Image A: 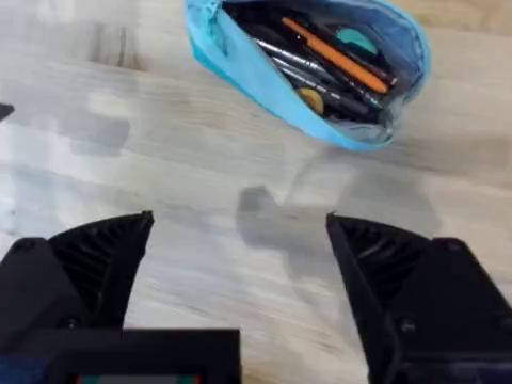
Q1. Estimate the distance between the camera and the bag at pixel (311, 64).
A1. 14.4 inches.

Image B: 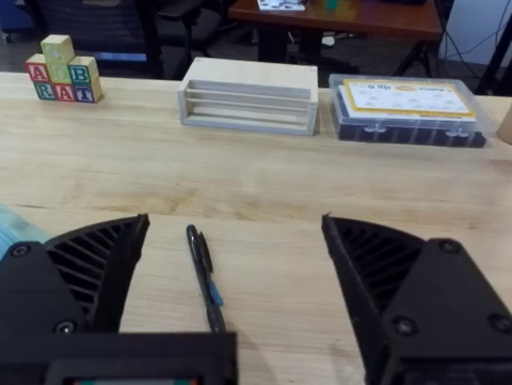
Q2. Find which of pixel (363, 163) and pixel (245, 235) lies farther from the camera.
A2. Pixel (363, 163) is the farther one.

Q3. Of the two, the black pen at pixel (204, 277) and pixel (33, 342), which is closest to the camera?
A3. Pixel (33, 342) is nearer the lens.

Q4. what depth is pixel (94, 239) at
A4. Maybe 6.1 inches.

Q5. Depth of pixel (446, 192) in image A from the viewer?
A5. 15.2 inches, roughly.

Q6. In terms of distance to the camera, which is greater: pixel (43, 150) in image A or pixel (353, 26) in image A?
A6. pixel (43, 150) in image A

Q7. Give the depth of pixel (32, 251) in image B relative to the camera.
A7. About 5.3 inches.

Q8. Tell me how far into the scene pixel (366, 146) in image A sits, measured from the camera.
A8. Estimated at 12.4 inches.

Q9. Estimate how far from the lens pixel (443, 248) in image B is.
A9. Depth: 5.5 inches.

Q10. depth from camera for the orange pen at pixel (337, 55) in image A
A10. About 13.8 inches from the camera.

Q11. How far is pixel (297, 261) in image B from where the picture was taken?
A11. I'd say 14.5 inches.

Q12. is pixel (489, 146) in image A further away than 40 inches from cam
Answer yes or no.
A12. No

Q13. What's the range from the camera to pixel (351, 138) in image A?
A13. Roughly 12.4 inches.

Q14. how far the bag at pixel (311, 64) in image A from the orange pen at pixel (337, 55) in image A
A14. Roughly 1.0 inches.

